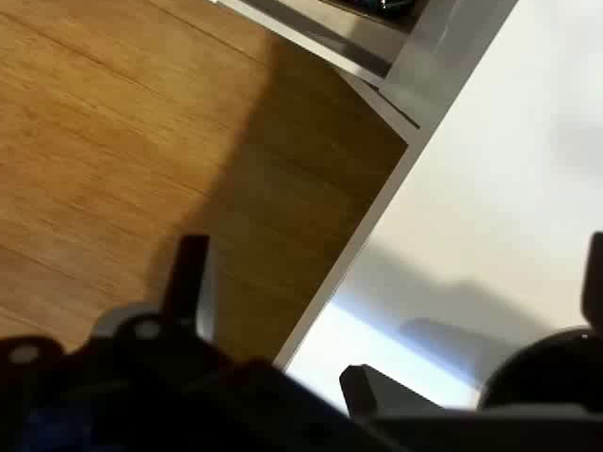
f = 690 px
foreground pick, the point at (420, 209) vs the point at (214, 216)	The point at (420, 209)
the point at (458, 405) depth value	66.5 cm
line length the point at (420, 209) to the point at (96, 233)	90.7 cm
the point at (404, 216) depth	58.3 cm
